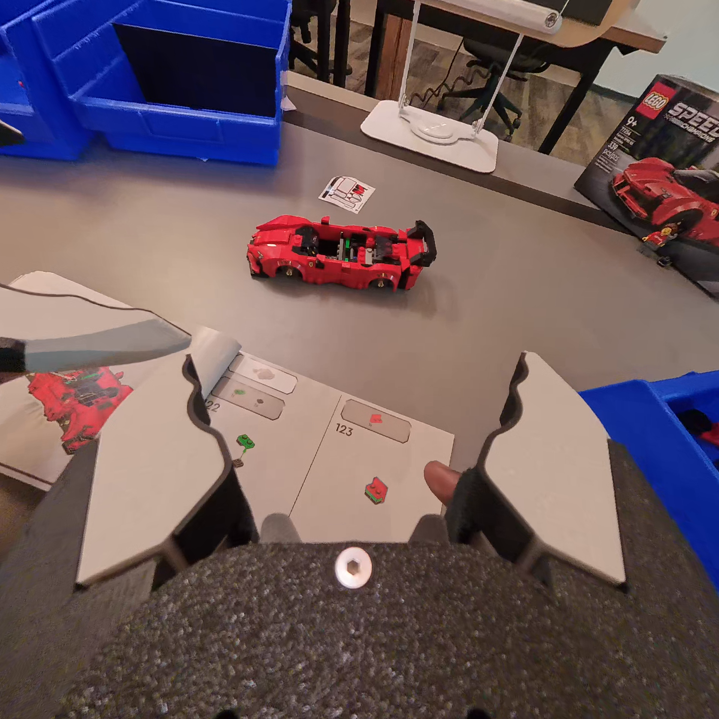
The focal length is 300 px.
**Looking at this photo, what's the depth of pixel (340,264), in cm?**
27.8 centimetres

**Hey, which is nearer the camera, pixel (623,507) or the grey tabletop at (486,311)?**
pixel (623,507)

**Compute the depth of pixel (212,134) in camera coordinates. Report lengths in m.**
0.331 metres

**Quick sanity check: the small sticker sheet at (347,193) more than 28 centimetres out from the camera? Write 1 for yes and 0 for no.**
1

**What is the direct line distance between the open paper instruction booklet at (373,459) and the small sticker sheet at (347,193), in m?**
0.331 metres

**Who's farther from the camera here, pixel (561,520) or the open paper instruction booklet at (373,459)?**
the open paper instruction booklet at (373,459)

